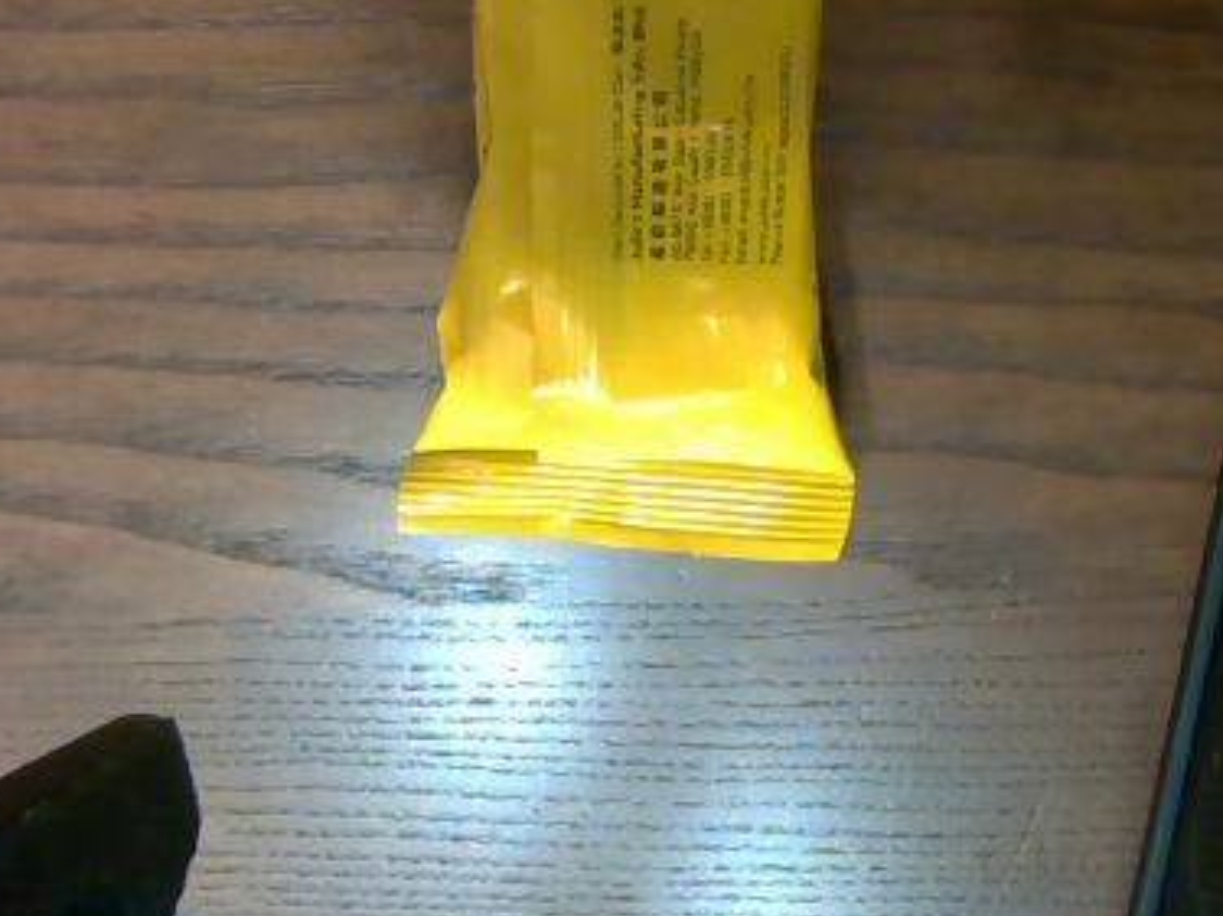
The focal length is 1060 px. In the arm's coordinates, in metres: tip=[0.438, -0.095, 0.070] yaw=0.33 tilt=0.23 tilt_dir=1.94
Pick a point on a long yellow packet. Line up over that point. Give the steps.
Long yellow packet: at (631, 431)
Spot straight below the gripper: (684, 546)
Error right in the picture ≈ -0.007 m
Error up in the picture ≈ 0.018 m
Picture right, in the arm's axes = (cos(yaw), sin(yaw)) = (cos(0.33), sin(0.33)) = (0.946, 0.324)
Picture up, in the arm's axes = (-sin(yaw), cos(yaw)) = (-0.324, 0.946)
Move = error right * picture right + error up * picture up = -0.007 * (0.946, 0.324) + 0.018 * (-0.324, 0.946) = (-0.012, 0.015) m
Goal = tip + move = (0.438, -0.095) + (-0.012, 0.015) = (0.426, -0.080) m
Length of the move = sqrt((-0.012)^2 + 0.015^2) = 0.019 m
Lined up to begin with (within 0.02 m)? 0.019 < 0.02, so yes
